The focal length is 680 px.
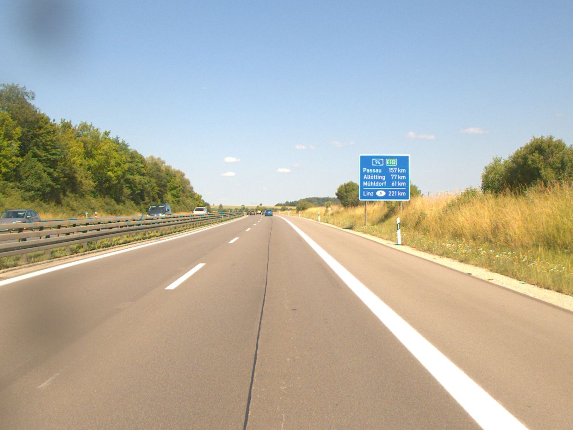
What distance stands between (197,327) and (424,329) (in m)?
2.89

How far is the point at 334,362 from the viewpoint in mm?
6620

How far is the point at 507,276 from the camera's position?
15.1m

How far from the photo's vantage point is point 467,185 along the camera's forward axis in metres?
33.4

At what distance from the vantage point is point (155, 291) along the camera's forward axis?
1240cm

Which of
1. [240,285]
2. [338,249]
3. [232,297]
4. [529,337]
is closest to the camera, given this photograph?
[529,337]

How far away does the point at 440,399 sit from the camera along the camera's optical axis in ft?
17.7

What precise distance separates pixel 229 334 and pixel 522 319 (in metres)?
4.02

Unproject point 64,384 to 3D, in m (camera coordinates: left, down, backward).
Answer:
(1.93, 1.40, -5.90)

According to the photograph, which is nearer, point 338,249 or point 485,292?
point 485,292

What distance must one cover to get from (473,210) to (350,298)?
677 inches

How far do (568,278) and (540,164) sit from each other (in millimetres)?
15414

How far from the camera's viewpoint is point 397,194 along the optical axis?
152ft

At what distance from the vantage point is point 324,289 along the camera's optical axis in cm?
1257

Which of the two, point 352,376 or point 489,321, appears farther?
point 489,321

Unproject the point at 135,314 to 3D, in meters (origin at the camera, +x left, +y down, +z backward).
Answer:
(2.18, 1.37, -9.82)

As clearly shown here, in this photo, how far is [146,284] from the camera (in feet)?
44.6

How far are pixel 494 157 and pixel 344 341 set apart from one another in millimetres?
28483

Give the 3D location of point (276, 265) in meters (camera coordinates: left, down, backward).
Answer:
(0.27, 1.26, -17.69)

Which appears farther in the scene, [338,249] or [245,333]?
[338,249]

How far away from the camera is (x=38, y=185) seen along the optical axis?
2841 inches

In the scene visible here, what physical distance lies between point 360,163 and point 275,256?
1055 inches

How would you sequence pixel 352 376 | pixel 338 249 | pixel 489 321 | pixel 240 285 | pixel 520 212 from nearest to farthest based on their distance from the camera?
pixel 352 376, pixel 489 321, pixel 240 285, pixel 520 212, pixel 338 249
